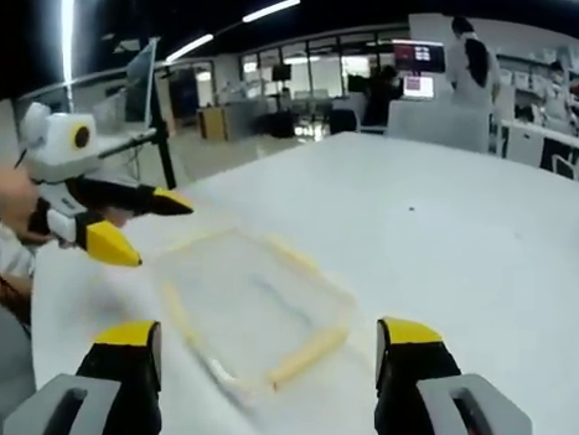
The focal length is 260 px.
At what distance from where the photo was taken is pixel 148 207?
0.266 m

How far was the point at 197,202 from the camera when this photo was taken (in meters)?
0.534

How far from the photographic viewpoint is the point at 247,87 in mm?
4967

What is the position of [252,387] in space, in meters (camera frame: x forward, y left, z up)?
(0.188, 0.028, -0.145)

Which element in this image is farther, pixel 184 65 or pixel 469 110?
pixel 184 65

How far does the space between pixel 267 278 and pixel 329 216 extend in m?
0.177

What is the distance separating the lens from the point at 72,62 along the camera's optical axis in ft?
9.911

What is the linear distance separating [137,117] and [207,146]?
4.132 meters

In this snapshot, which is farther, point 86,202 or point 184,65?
point 184,65

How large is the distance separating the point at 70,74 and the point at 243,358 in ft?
19.583

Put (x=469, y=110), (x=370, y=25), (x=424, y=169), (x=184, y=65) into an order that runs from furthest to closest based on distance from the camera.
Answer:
(x=184, y=65), (x=370, y=25), (x=469, y=110), (x=424, y=169)

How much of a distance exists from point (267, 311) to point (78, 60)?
18.636 ft

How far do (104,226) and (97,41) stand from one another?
5263mm

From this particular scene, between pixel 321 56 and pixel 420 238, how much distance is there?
5.697 metres

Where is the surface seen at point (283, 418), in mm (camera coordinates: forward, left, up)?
(162, 0, -158)

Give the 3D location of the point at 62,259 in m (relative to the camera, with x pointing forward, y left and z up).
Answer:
(0.342, 0.408, -0.088)

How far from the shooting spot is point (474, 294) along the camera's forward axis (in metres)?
0.247

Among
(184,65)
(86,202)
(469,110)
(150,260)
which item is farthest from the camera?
(184,65)

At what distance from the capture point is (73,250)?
368mm

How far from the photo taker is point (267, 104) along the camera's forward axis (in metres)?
4.918

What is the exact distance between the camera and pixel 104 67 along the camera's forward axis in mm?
3715

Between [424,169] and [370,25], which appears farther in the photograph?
[370,25]

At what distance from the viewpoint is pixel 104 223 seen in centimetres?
16.2
